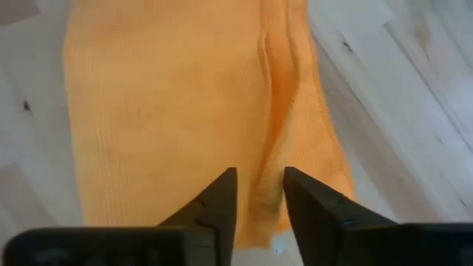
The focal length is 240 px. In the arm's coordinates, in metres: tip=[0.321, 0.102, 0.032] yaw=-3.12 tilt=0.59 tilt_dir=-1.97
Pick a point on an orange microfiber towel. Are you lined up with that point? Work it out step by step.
Orange microfiber towel: pixel (194, 91)
Spot straight below the gripper: (233, 175)
Offset right in the picture ≈ -0.027 m
Offset up in the picture ≈ 0.055 m
Picture right, in the arm's axes = (cos(yaw), sin(yaw)) = (cos(-3.12), sin(-3.12)) = (-1.000, -0.022)
Picture up, in the arm's axes = (-sin(yaw), cos(yaw)) = (0.022, -1.000)
Move = offset right · picture right + offset up · picture up = -0.027 · (-1.000, -0.022) + 0.055 · (0.022, -1.000) = (0.028, -0.054) m
Target = tip + move = (0.321, 0.102) + (0.028, -0.054) = (0.349, 0.048) m
Length of the move = √(0.028² + (-0.054)²) = 0.061 m
Lined up (within 0.02 m)? 0.061 ≥ 0.02, so no
